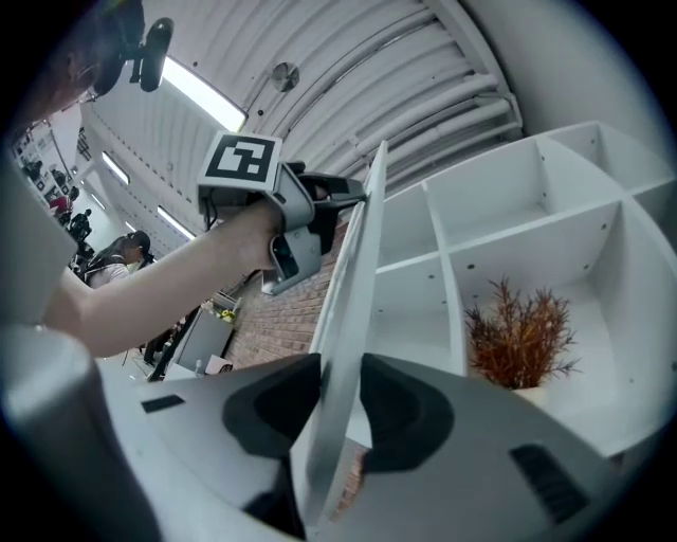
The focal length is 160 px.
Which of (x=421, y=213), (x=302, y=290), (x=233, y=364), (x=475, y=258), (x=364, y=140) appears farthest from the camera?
(x=233, y=364)

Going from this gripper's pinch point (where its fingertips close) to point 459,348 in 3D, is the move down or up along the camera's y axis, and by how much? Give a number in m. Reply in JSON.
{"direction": "down", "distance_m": 0.042}

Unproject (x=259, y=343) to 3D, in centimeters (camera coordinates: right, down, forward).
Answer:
(-69.6, 64.0, 126.4)

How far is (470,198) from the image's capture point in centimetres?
40.8

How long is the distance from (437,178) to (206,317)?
2645mm

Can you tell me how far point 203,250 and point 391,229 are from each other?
1.988ft

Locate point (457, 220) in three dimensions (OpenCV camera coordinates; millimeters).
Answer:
(429, -183, 480)

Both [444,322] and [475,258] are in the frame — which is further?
[444,322]

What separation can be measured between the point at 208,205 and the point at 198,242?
0.120 feet

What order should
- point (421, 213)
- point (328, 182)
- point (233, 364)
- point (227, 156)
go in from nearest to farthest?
point (227, 156)
point (328, 182)
point (421, 213)
point (233, 364)

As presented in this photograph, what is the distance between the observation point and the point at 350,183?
6.91 inches

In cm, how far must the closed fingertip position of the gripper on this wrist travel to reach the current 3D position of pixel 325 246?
14.0

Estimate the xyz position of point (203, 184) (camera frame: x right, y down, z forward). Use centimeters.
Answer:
(-10.2, -6.6, 9.1)

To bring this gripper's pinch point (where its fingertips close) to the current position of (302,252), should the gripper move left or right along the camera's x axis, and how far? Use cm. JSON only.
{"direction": "left", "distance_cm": 2.7}

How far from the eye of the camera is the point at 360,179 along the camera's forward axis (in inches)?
40.81

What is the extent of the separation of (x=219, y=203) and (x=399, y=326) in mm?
537

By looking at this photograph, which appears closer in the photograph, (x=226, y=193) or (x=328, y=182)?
(x=226, y=193)

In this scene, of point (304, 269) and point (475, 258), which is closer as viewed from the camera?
point (304, 269)

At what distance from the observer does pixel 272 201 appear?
0.117 meters

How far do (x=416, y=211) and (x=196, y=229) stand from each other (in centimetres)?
383.1

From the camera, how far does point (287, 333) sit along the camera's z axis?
3.415 feet

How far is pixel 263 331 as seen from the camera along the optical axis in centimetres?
132.6

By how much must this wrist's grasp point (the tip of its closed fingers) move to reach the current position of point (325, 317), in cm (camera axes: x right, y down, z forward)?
(-2.4, 5.7, 27.1)

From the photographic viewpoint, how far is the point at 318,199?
160 millimetres

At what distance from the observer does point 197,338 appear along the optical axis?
158.8 centimetres

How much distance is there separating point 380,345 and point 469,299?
0.301 metres

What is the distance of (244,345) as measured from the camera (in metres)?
1.473
